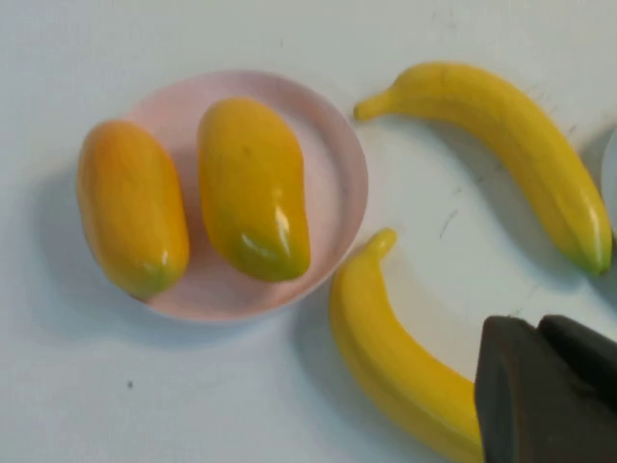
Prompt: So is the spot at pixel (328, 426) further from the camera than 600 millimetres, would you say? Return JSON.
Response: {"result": false}

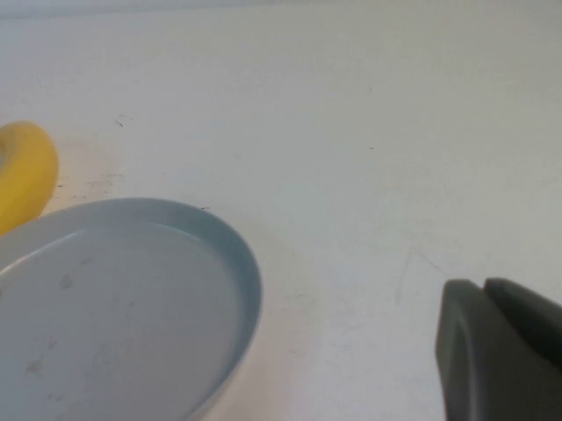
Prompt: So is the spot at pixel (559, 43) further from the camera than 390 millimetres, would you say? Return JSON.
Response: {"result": true}

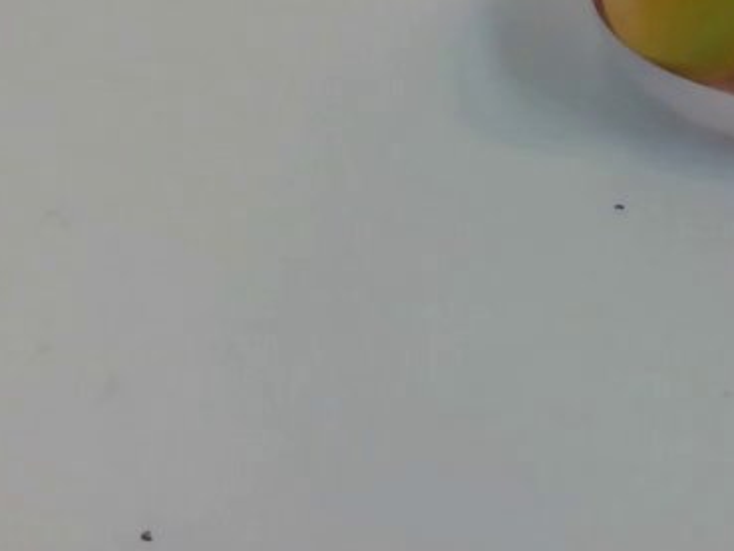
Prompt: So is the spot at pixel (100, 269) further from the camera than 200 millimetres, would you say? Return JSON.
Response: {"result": true}

